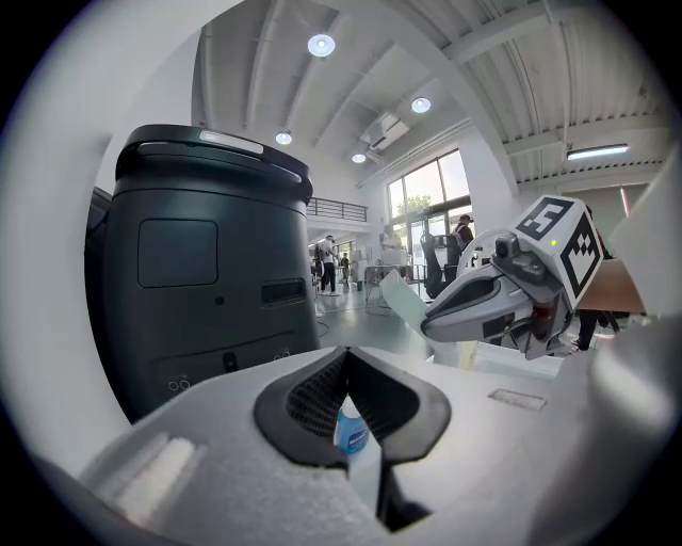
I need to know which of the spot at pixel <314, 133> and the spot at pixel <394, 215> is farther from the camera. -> Farther: the spot at pixel <394, 215>
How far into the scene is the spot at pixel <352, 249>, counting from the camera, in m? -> It's 6.38 m away.
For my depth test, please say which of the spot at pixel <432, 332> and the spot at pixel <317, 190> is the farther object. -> The spot at pixel <317, 190>, I'd say.
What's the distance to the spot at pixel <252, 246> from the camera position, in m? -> Close to 0.32 m.
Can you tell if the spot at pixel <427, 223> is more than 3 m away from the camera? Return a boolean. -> True
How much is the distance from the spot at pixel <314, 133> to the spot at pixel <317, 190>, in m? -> Looks like 2.01 m.
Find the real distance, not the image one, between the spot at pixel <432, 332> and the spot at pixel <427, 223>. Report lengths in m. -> It comes to 5.64 m.
